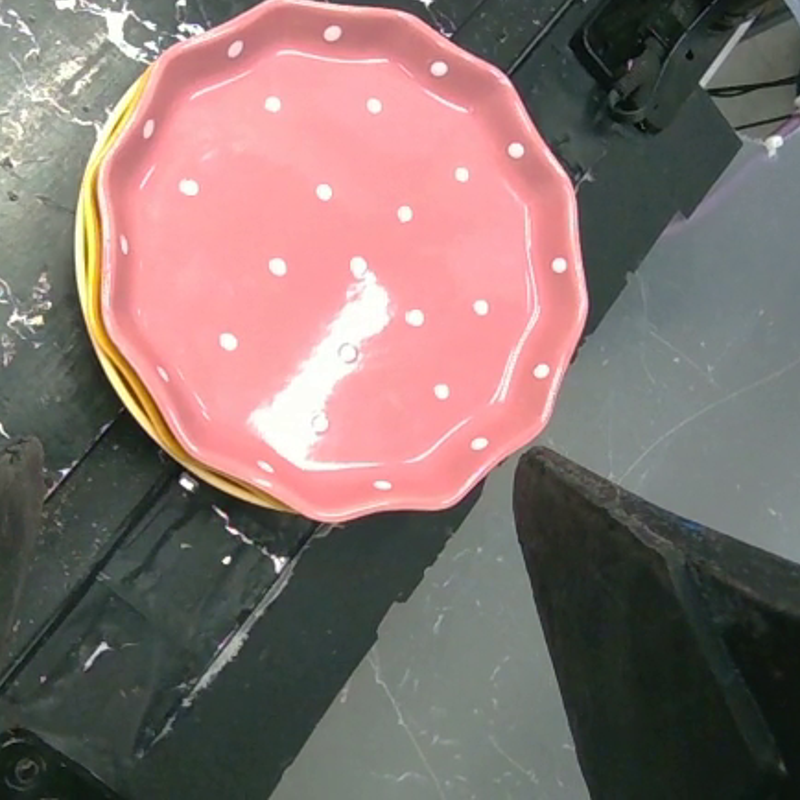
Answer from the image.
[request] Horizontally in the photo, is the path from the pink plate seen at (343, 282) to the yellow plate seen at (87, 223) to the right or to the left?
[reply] Left
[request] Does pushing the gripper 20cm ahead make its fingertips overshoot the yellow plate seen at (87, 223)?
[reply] Yes
